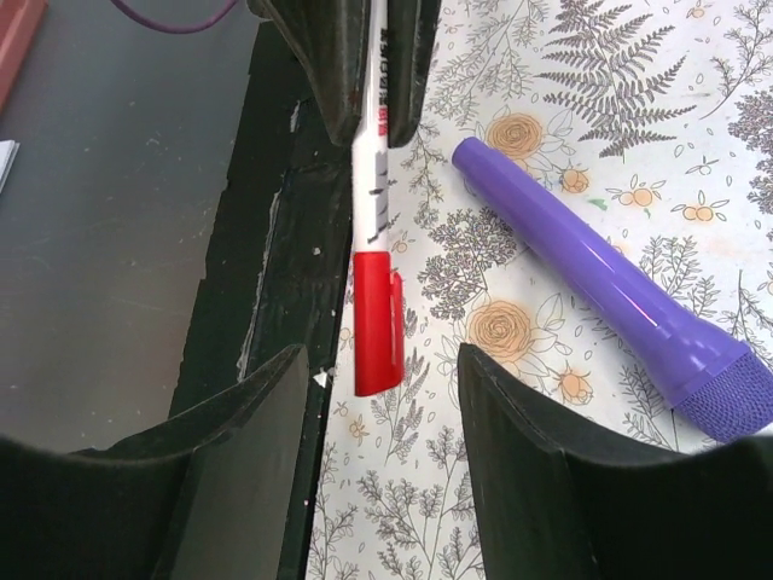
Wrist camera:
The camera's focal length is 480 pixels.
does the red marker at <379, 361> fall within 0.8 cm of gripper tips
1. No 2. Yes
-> 1.
